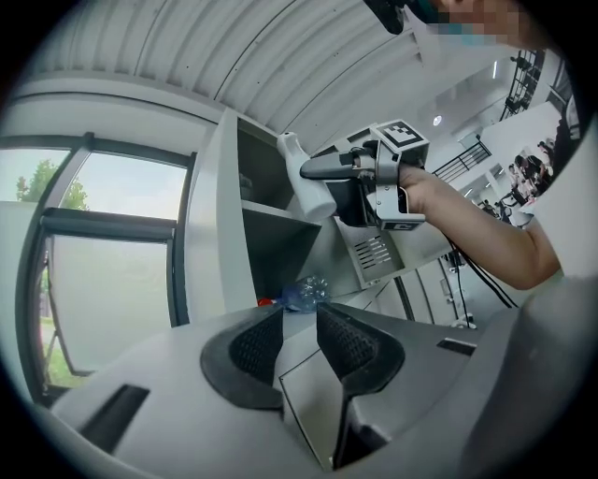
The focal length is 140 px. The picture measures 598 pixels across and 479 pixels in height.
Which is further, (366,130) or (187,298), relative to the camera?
(187,298)

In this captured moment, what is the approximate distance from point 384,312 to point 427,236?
215 mm

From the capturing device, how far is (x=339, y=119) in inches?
50.13

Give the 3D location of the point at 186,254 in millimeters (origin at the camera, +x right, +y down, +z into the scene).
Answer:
(-550, 81, 576)

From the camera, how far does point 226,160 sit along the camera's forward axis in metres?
0.172

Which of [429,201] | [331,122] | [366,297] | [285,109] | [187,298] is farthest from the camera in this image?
[331,122]

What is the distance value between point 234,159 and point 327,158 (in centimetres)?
13.7

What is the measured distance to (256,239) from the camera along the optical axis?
37.0cm

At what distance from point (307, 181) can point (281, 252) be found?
0.342 meters

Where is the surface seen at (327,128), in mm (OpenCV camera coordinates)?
(316, -1240, 1363)

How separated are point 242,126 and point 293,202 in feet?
0.925

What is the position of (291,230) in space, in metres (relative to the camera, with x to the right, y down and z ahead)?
(-0.022, -0.019, 0.392)

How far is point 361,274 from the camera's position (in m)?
0.296

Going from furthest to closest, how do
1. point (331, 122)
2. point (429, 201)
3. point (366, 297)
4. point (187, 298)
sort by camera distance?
point (331, 122) > point (187, 298) > point (366, 297) > point (429, 201)

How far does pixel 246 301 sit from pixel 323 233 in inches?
12.15

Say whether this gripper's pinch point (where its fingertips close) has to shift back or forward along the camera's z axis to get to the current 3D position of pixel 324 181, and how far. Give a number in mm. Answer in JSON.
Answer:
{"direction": "forward", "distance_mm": 109}

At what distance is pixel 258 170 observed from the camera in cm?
42.2

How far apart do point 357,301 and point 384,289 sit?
0.203 m

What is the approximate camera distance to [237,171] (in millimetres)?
178

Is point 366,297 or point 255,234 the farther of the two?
point 255,234

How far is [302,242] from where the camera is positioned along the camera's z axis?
0.445 metres

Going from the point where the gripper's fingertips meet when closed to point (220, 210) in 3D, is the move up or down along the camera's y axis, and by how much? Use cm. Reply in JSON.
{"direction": "up", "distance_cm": 8.2}

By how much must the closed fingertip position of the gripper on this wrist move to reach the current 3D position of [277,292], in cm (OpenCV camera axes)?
(-9.1, 15.6, 40.3)

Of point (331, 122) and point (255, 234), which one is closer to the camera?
point (255, 234)

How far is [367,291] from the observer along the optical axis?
29.1 cm

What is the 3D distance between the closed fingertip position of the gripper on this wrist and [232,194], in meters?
0.145

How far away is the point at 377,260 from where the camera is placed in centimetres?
29.7
